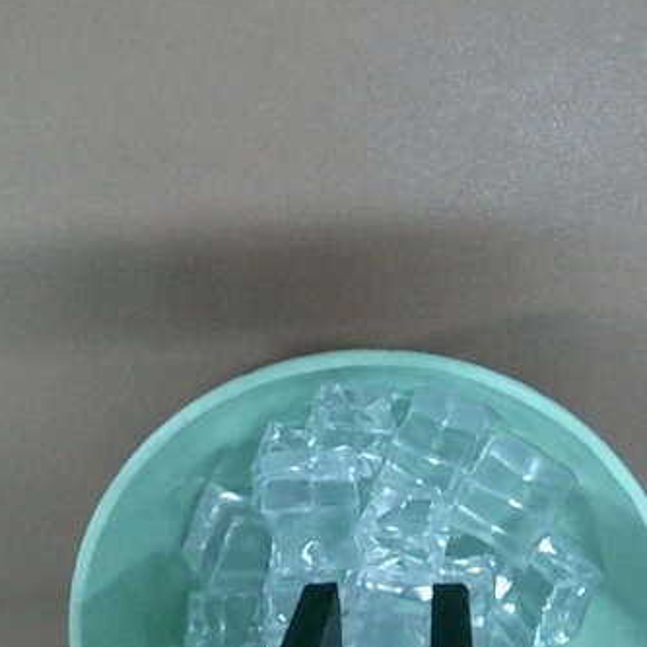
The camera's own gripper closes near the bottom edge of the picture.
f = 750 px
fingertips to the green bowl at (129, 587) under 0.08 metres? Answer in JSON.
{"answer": true}
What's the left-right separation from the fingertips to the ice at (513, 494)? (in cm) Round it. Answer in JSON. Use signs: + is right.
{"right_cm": 3}
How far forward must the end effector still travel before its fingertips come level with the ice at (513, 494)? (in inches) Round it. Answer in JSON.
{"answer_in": 1}
